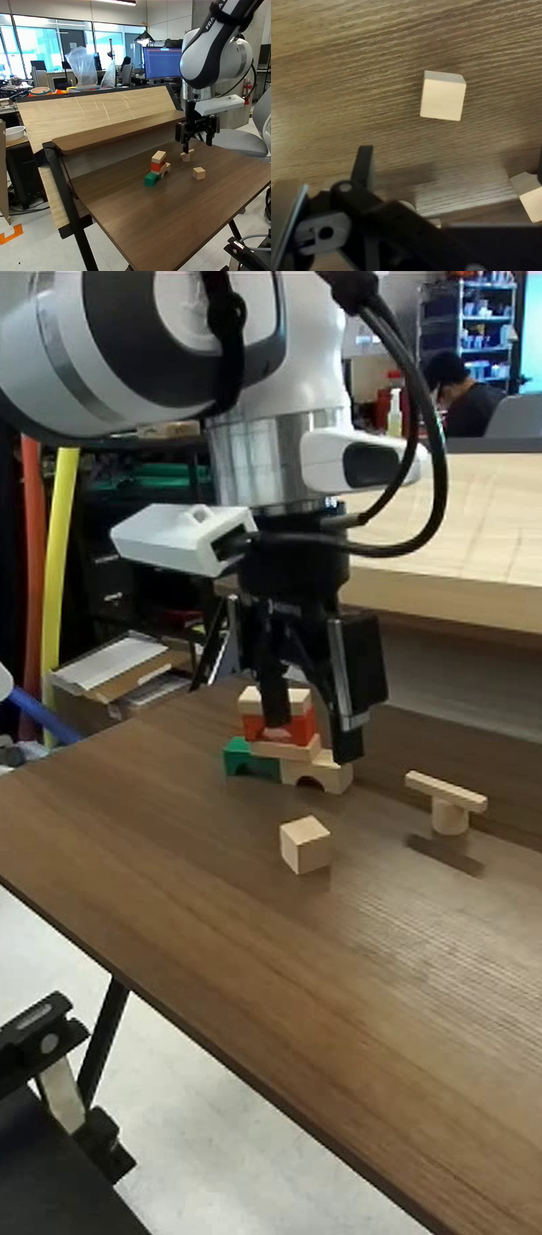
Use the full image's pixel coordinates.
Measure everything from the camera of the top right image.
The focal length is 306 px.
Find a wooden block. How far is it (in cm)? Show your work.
Location: (443, 100)
Edges: (440, 119), (445, 72)
Size in the image = √((445 - 440)² + (119 - 72)²) = 47 px
True size ≈ 3.6 cm
Distance from the camera = focal length × true size / size in the image = 306 × 3.6 / 47 = 23.4 cm
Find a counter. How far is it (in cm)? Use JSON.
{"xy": [314, 75], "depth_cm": 25.7}
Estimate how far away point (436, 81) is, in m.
0.220
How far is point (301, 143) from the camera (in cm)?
28.0
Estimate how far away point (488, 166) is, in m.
0.273
